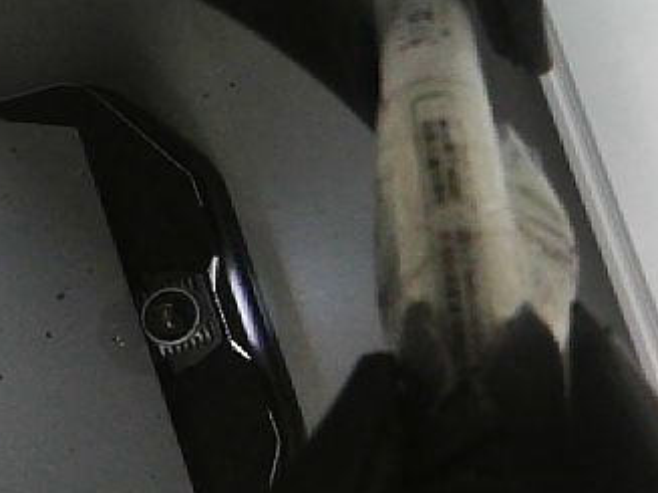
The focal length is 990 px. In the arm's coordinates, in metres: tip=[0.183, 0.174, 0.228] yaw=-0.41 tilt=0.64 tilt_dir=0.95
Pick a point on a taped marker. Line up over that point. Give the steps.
Taped marker: at (433, 135)
Spot straight below the gripper: (502, 424)
Error right in the picture: about -0.007 m
Error up in the picture: about 0.036 m
Picture right, in the arm's axes = (cos(yaw), sin(yaw)) = (cos(-0.41), sin(-0.41)) = (0.917, -0.399)
Picture up, in the arm's axes = (-sin(yaw), cos(yaw)) = (0.399, 0.917)
Move = error right * picture right + error up * picture up = -0.007 * (0.917, -0.399) + 0.036 * (0.399, 0.917) = (0.008, 0.036) m
New position = tip + move = (0.183, 0.174) + (0.008, 0.036) = (0.191, 0.210) m
Length of the move = sqrt(0.008^2 + 0.036^2) = 0.037 m
Already lined up (within 0.02 m)? 0.037 >= 0.02, so no
